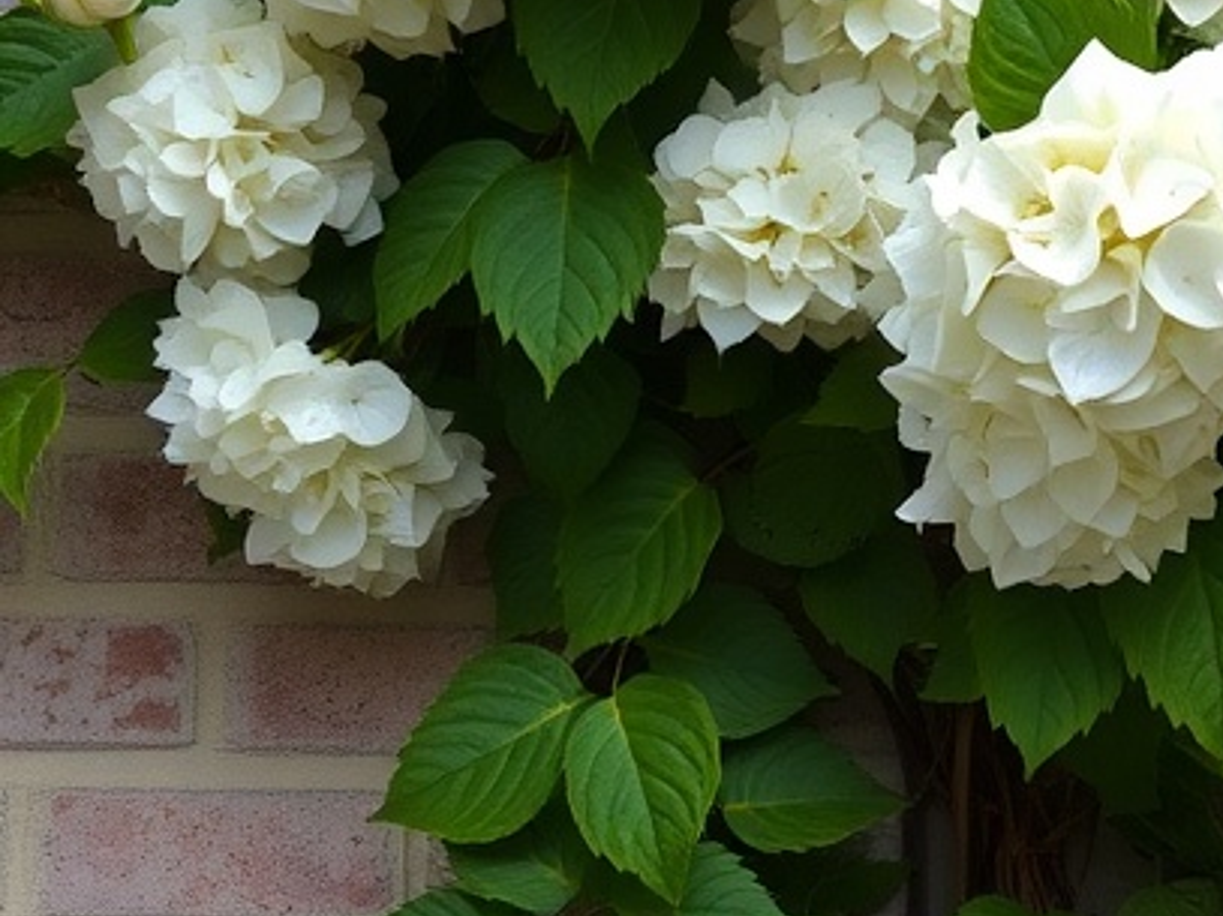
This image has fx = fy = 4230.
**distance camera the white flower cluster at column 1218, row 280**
1.93m

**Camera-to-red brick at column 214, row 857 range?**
2.27m

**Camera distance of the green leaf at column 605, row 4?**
2.08m

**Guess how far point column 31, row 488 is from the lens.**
2.29m

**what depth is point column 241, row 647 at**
2.28m

